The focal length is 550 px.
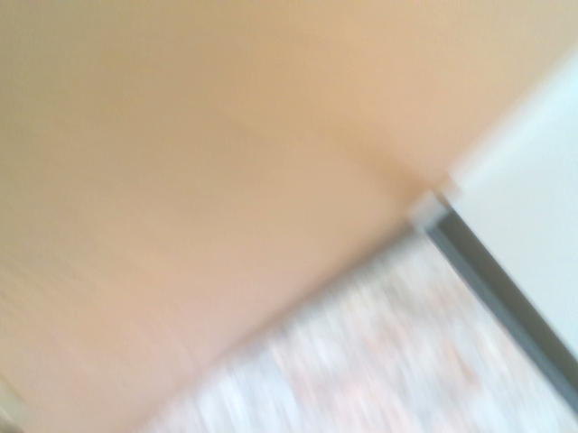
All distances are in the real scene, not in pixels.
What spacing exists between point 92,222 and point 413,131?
0.659 meters

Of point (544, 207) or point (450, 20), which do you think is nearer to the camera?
point (450, 20)

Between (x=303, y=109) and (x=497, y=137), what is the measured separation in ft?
1.403

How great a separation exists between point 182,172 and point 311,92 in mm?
265

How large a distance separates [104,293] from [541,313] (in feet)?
3.208

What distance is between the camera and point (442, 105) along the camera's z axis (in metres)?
1.135

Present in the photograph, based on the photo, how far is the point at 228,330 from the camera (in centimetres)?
131.3

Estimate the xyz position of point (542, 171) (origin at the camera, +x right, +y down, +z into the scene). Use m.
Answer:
(0.500, -0.079, 1.096)

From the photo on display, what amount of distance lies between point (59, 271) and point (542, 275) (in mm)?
1005

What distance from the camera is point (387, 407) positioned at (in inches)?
49.66

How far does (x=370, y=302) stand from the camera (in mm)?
1348

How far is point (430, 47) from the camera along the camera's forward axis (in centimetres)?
100.6

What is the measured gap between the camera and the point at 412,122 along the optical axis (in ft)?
3.714

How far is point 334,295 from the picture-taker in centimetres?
134.0

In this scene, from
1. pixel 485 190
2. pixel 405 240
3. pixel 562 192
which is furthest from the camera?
pixel 405 240

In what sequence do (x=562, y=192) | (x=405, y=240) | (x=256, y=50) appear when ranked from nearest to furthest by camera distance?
(x=256, y=50) < (x=562, y=192) < (x=405, y=240)

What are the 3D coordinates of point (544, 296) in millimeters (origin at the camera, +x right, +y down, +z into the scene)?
(581, 194, 1264)

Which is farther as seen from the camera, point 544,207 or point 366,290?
point 366,290

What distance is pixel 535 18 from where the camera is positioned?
1.063 meters

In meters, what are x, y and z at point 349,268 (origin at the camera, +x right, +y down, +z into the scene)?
(0.154, 0.146, 1.404)

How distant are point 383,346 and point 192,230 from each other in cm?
56.1

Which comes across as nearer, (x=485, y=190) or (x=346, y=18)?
(x=346, y=18)

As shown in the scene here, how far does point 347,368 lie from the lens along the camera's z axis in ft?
4.195
